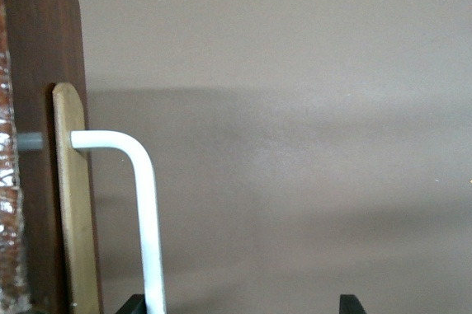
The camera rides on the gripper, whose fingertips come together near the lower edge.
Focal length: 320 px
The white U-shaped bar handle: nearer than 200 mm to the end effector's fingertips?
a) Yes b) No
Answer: a
